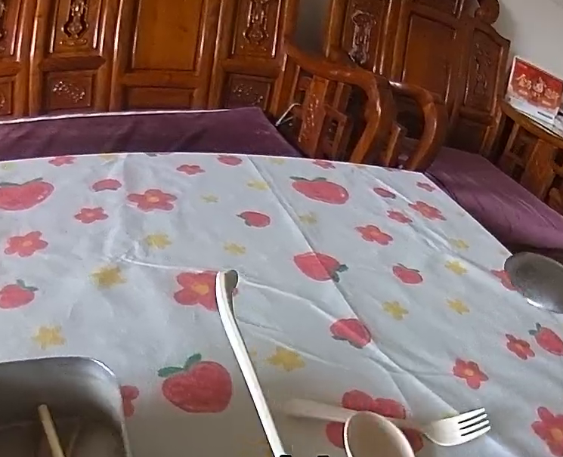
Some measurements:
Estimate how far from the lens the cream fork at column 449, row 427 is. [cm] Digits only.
29.9

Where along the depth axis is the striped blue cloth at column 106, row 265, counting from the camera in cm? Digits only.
Not visible.

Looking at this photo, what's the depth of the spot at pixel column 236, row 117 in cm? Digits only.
119.6

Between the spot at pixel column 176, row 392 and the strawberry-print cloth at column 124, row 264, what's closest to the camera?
spot at pixel column 176, row 392

